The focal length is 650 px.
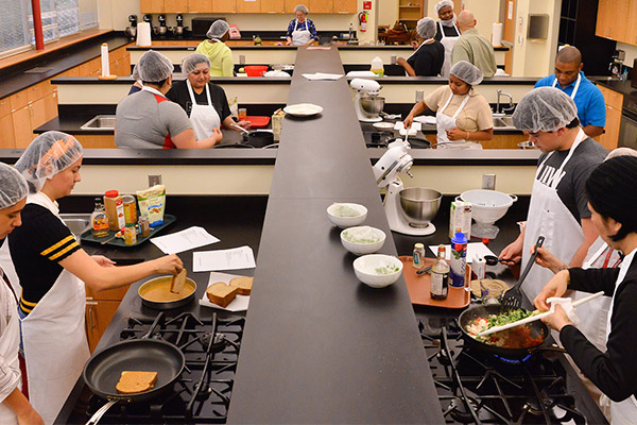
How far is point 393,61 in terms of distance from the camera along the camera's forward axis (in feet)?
26.6

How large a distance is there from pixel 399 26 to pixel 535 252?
1319 cm

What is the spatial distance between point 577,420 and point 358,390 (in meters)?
0.77

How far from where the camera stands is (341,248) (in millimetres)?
2270

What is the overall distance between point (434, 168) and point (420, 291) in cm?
102

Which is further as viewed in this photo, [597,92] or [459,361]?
[597,92]

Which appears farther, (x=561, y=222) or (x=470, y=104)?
(x=470, y=104)

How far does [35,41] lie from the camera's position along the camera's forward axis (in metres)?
8.91

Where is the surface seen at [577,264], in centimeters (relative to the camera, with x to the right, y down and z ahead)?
(98, 20, 248)

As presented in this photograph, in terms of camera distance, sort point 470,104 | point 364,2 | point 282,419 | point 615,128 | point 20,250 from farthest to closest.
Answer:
point 364,2, point 615,128, point 470,104, point 20,250, point 282,419

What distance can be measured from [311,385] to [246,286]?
1133mm

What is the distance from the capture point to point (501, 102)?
618 cm

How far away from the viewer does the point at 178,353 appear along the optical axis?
215 cm

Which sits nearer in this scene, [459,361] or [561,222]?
[459,361]

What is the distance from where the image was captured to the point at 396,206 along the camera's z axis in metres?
3.16

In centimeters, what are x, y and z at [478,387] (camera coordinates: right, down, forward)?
(49, 54, 201)

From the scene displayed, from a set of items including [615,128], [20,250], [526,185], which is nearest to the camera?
[20,250]

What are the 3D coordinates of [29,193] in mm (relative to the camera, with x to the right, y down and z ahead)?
(-1032, -66, 2328)

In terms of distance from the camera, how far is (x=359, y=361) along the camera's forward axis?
1.64 metres

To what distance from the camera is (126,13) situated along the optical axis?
11.7 meters

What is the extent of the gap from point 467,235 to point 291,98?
186 centimetres

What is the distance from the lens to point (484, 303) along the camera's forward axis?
2445 millimetres

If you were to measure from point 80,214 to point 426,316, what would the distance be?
200 cm
